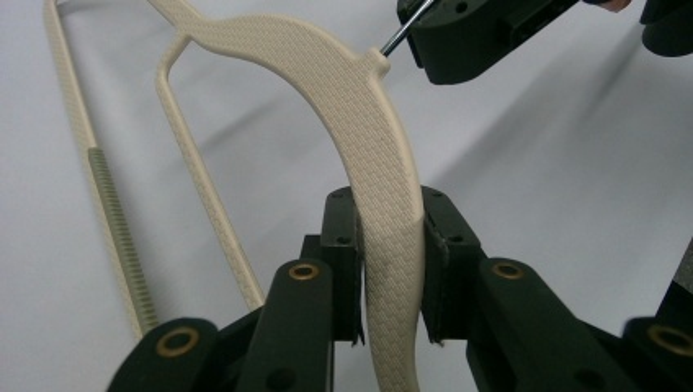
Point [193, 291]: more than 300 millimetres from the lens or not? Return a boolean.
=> false
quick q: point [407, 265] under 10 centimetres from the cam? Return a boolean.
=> true
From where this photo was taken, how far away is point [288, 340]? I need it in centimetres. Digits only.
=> 5.1
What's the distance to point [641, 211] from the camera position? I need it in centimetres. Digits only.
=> 18.2
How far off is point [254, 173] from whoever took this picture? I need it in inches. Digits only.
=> 6.9
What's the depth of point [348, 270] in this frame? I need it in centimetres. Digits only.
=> 7.3
